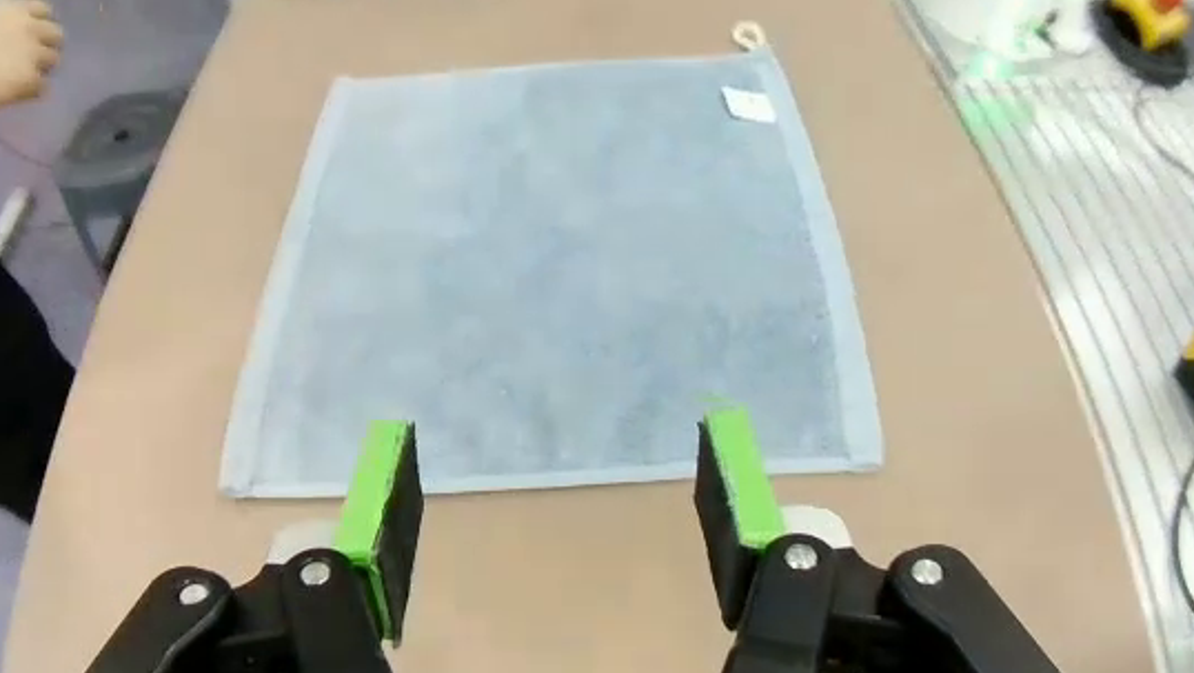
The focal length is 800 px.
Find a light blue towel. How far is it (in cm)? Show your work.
Location: (533, 263)
Opposite edges: (266, 291), (844, 259)
Span in the image = √((844 − 266)² + (291 − 259)²) = 579 px
Physical span ≈ 35.0 cm
Depth = focal length × physical span / span in the image = 800 × 35.0 / 579 = 48.4 cm
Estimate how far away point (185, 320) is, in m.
0.46
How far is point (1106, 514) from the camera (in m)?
0.33
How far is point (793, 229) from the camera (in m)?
0.47
